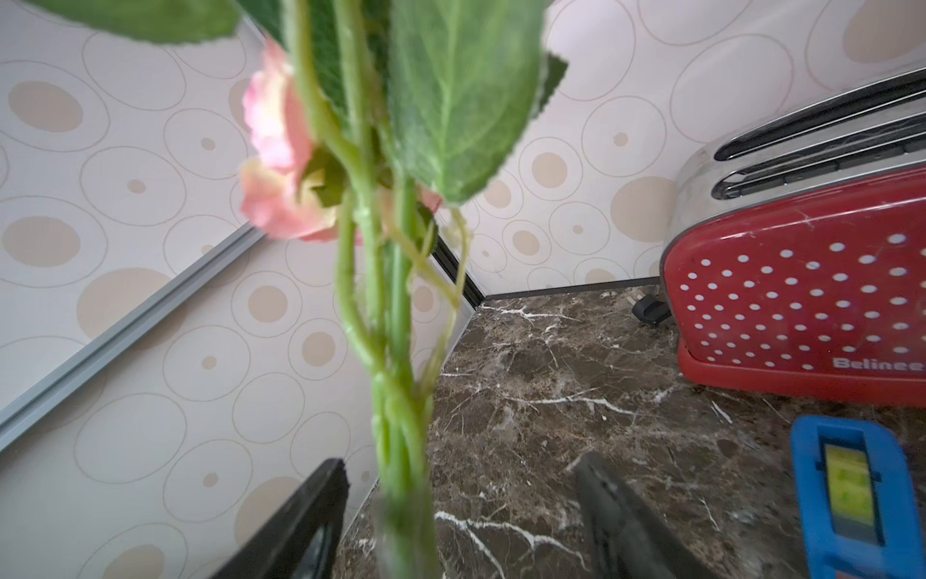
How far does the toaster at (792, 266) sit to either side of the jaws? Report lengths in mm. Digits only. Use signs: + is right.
+239
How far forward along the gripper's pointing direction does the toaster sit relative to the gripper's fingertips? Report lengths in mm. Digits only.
156
